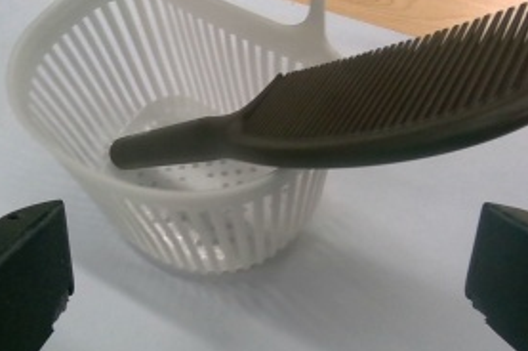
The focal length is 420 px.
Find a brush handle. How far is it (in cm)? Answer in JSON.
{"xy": [189, 142], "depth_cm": 17.0}
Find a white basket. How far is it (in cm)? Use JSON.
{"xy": [142, 58], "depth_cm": 22.9}
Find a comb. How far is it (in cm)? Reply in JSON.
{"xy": [408, 102], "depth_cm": 10.2}
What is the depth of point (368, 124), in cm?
10.4
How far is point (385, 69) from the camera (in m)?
0.121
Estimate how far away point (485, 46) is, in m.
0.099
